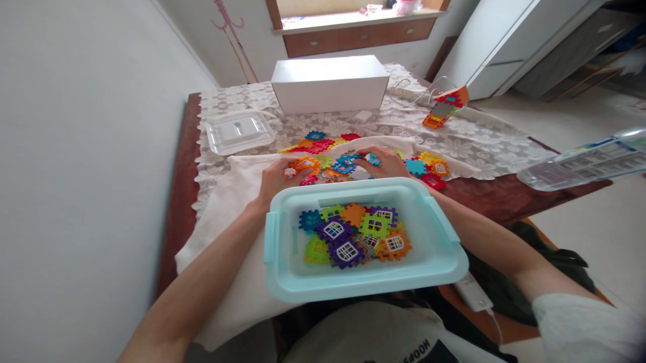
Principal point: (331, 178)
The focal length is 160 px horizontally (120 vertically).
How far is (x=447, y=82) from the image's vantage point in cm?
178.6

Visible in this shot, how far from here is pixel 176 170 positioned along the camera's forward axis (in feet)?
1.470

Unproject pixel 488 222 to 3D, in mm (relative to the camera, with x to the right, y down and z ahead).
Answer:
(270, 101, 275)

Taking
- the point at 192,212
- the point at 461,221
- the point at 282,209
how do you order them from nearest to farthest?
the point at 282,209, the point at 461,221, the point at 192,212

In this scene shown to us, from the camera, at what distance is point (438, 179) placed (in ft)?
1.292

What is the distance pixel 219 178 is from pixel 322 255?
1.104 ft

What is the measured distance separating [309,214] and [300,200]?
62 mm

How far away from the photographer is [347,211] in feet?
1.037

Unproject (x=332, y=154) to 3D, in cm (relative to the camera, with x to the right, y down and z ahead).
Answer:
(0.4, -8.5, 42.8)

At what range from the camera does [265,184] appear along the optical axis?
308 millimetres

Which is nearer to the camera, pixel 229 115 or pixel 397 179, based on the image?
pixel 397 179

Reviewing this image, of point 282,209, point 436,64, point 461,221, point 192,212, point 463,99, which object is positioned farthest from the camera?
point 436,64

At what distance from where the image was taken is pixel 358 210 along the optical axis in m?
0.323

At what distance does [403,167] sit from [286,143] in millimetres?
344

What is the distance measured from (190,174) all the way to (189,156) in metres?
0.091

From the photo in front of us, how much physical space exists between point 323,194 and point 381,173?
12.8 cm

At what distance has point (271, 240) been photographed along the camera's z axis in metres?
0.201

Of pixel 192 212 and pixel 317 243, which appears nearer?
pixel 317 243

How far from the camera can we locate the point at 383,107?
22.87 inches

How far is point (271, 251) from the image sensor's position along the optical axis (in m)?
0.193

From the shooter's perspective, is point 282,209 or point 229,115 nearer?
point 282,209

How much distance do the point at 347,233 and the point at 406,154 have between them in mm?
314

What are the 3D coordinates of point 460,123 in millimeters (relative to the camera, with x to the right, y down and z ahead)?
(426, -243, 526)
